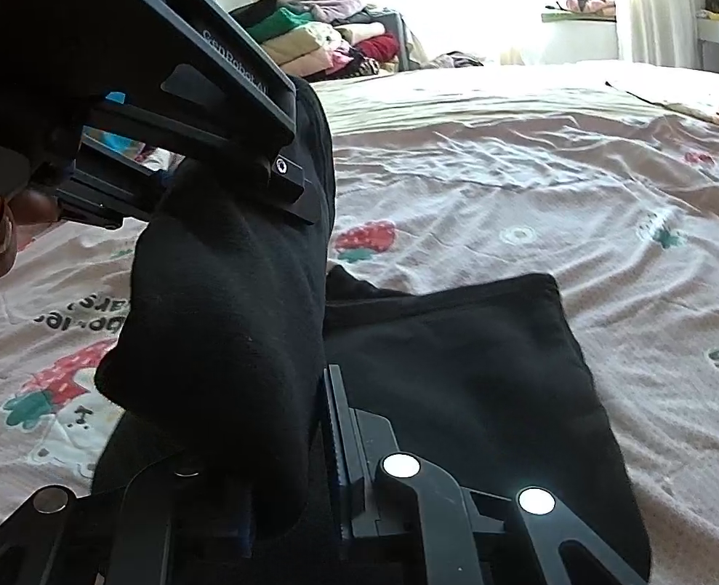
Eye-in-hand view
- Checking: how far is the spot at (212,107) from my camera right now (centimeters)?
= 10.1
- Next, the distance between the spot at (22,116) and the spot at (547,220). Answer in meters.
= 0.419
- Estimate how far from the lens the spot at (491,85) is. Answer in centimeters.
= 110.5
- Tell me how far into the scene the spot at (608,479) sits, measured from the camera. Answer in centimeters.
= 15.3
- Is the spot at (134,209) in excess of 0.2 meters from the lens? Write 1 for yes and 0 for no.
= 0
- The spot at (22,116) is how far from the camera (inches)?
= 2.5
